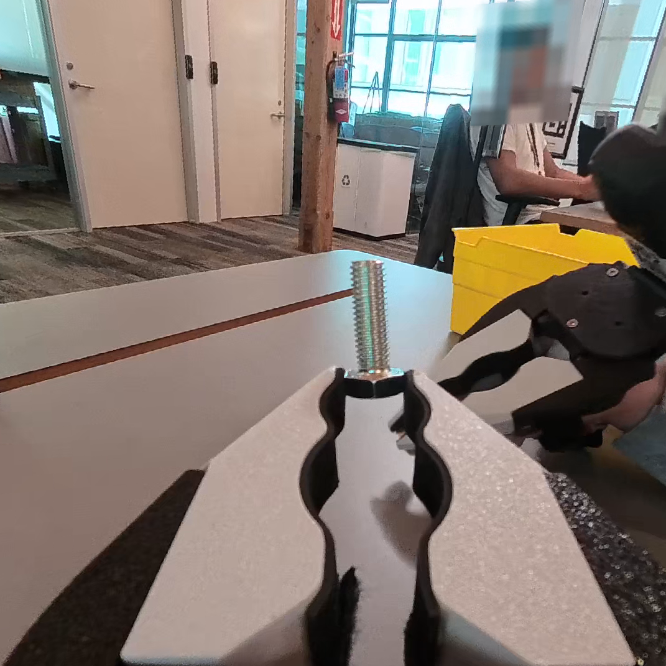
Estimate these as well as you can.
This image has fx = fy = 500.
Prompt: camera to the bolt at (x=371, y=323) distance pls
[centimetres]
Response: 13.6 cm.

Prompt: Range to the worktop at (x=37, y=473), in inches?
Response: 10.6 in.

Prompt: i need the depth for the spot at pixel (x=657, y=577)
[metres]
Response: 0.065 m.

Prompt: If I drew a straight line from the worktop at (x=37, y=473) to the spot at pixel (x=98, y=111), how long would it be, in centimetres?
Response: 427.2 cm.

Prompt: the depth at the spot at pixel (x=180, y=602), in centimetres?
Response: 6.7 cm.

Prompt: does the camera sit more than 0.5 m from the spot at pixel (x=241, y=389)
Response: No.

